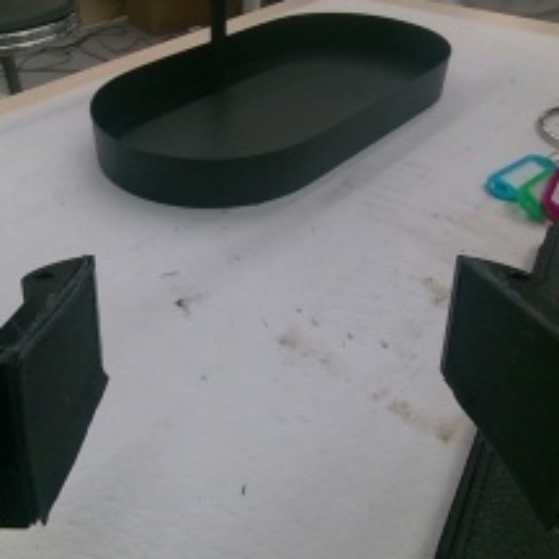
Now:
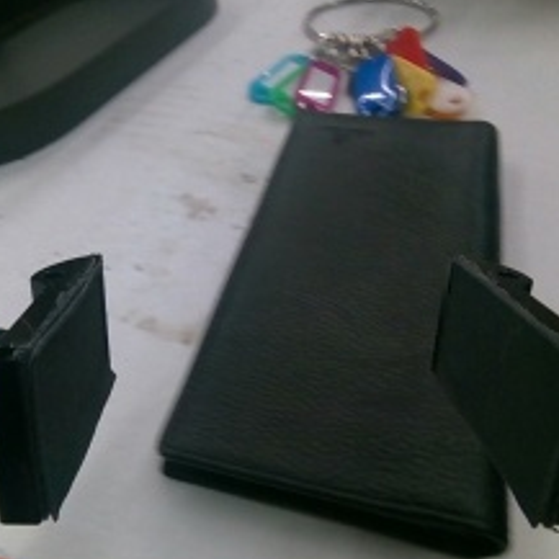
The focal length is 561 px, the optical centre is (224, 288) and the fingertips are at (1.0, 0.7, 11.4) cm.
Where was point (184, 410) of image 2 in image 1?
[473, 522]
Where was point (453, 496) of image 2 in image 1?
out of view
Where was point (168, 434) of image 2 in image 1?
[459, 544]
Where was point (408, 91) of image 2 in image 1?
out of view
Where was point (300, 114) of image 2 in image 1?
[547, 220]
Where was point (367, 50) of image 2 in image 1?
out of view
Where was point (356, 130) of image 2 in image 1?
out of view
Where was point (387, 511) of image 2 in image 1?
out of view
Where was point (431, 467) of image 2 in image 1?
out of view
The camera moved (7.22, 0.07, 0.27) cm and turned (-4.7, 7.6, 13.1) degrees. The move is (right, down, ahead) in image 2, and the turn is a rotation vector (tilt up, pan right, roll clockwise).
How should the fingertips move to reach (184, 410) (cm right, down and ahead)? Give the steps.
Match in image 1: (473, 522)
Lens distortion: small
Without the rotation = (473, 522) rotated by (4.7, -7.6, -13.1) degrees = (421, 411)
Disparity in x = 421 − 184 = 237 px
Pixels from centre = 421 − 224 = 197 px
Depth = (focal length × move right − pixels from centre × move ahead) / disparity = (561 × 7.22 − 197 × 0.27) / 237 = (4050.42 − 53.19) / 237 = 3997.23 / 237 = 16.9 cm
Right of the camera = (x − centre x) × depth / focal length = (184 − 224) × 16.9 / 561 = -1.2 cm
Down from the camera = (y − centre y) × depth / focal length = (410 − 288) × 16.9 / 561 = 3.7 cm
Offset = (right, down, depth) − fingertips = (-1.2, 3.7, 16.9) − (1.0, 0.7, 11.4) = (-2.2, 3.0, 5.5) cm
Between the fingers? no
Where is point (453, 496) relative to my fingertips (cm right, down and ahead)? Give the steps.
Match in image 1: out of view, so can't triangulate
Depth by eye ≈ 14.1 cm
Right of the camera = (x − centre x) × depth / focal length = (453 − 224) × 14.1 / 561 = 5.8 cm
Down from the camera = (y − centre y) × depth / focal length = (496 − 288) × 14.1 / 561 = 5.2 cm
Offset = (right, down, depth) − fingertips = (5.8, 5.2, 14.1) − (1.0, 0.7, 11.4) = (4.8, 4.5, 2.7) cm
Between the fingers? no
